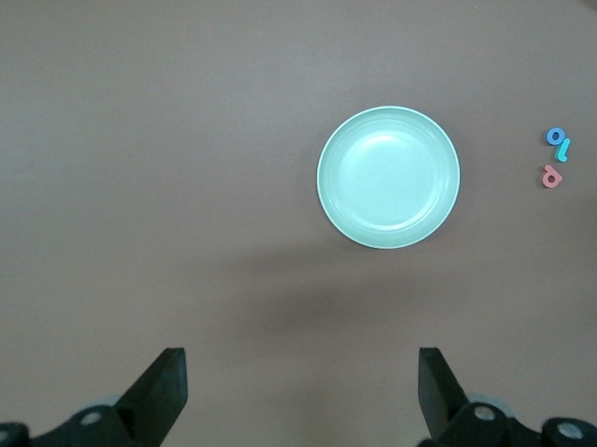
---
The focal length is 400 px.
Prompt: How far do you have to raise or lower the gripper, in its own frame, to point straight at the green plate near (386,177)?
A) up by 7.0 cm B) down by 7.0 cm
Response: A

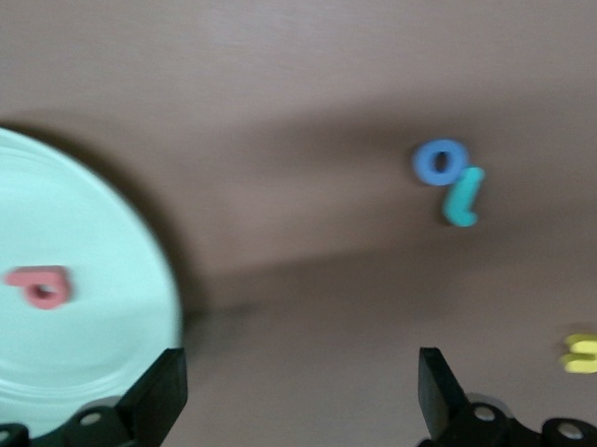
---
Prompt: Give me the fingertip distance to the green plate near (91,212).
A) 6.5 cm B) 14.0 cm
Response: B

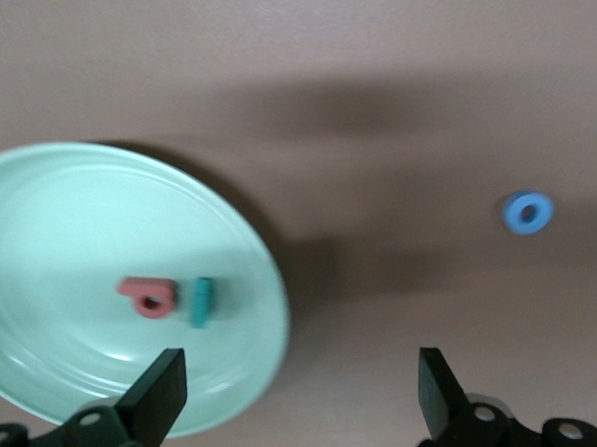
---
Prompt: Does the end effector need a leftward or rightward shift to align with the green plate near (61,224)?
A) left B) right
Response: A

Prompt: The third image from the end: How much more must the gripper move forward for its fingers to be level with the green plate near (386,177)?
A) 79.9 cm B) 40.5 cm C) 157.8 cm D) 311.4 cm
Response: B

